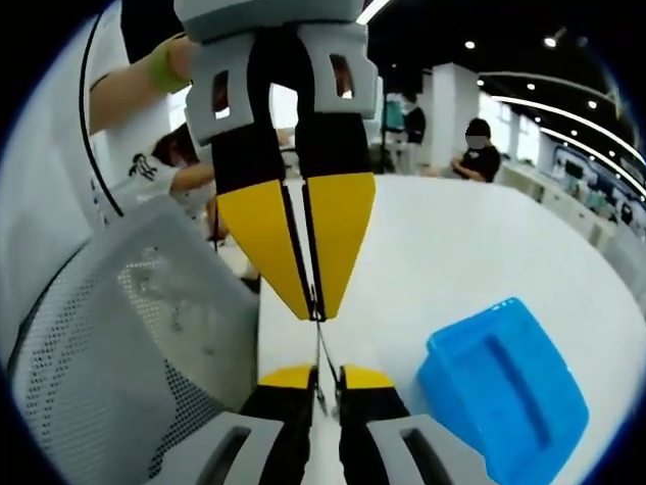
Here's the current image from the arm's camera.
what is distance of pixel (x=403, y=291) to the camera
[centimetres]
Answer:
Around 23.5 centimetres
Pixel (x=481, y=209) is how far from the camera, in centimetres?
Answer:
Around 46.2 centimetres
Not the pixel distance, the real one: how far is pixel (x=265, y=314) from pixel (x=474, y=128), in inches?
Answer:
Around 82.3 inches
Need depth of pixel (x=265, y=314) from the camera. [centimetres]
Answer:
Around 21.2 centimetres
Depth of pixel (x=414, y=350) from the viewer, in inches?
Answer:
Around 6.6 inches
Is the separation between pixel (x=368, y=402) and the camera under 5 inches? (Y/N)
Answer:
Y
